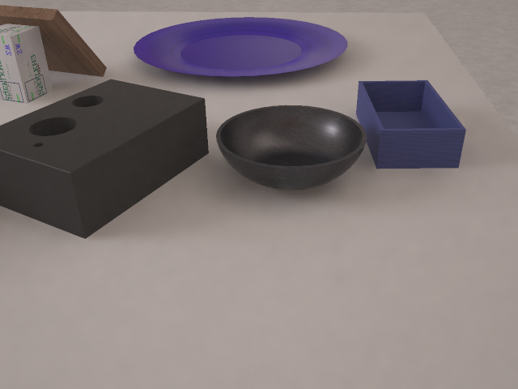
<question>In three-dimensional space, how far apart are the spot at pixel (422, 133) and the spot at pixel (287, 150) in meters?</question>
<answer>0.10</answer>
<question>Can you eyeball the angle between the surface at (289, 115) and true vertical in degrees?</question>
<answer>20</answer>
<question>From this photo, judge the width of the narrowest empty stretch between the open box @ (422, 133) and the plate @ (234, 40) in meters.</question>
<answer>0.10</answer>
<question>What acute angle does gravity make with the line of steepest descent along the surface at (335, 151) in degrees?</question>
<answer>49</answer>
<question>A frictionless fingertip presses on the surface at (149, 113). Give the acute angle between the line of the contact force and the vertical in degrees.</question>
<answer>0</answer>
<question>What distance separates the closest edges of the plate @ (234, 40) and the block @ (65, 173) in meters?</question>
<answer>0.12</answer>
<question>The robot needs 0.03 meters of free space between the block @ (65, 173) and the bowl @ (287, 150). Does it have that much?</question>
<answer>no</answer>
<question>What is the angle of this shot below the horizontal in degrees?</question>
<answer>31</answer>
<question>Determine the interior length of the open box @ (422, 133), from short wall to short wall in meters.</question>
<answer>0.10</answer>
